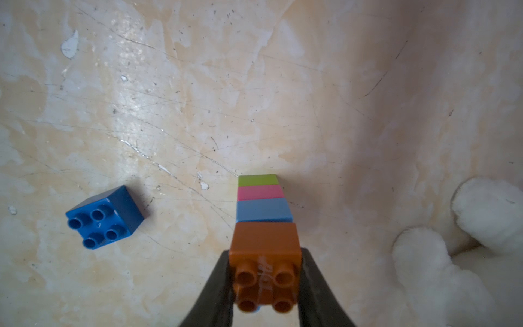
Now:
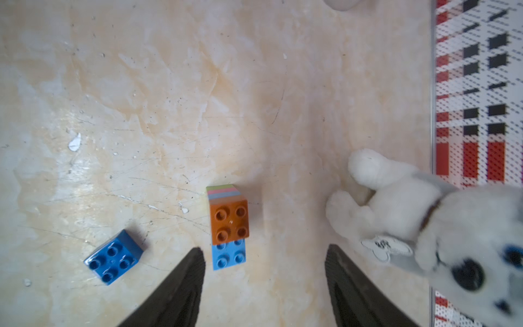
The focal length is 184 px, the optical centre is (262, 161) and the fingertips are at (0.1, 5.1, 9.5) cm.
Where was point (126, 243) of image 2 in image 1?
[122, 205]
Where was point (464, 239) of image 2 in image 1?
out of view
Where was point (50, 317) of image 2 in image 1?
[37, 254]
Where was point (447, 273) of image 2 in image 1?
out of view
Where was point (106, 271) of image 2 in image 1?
[90, 234]
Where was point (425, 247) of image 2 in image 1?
out of view
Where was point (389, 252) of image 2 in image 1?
out of view
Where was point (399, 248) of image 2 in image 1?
out of view
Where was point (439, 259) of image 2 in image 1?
out of view
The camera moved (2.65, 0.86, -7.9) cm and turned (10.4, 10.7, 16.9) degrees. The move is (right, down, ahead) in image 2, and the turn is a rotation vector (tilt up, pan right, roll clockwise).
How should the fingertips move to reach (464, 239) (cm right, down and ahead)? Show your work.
In image 1: out of view, so can't triangulate
Depth by eye ~ 14.6 cm
Right of the camera ~ 16.1 cm
Down from the camera ~ 5.8 cm
Offset = (right, down, depth) - fingertips = (16.1, 5.8, 14.6) - (0.1, 5.1, 9.5) = (16.0, 0.7, 5.1) cm
Between the fingers? no
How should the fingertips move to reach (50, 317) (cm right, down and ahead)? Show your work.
In image 1: (37, 254)
Lens distortion: small
Corrected for the turn = (37, 254) rotated by (-10.4, -10.7, -16.9) degrees = (-71, 453)
Parallax in y = 453 - 317 = 136 px
Pixels from centre = 453 - 161 = 292 px
Depth = (focal length * move down - pixels from centre * move ahead) / parallax = (184 * 0.86 - 292 * (-7.9)) / 136 = (158.24 - (-2306.8)) / 136 = 2465.04 / 136 = 18.1 cm
Right of the camera ~ -20.9 cm
Down from the camera ~ 14.4 cm
Offset = (right, down, depth) - fingertips = (-20.9, 14.4, 18.1) - (0.1, 5.1, 9.5) = (-21.0, 9.3, 8.6) cm
Between the fingers? no
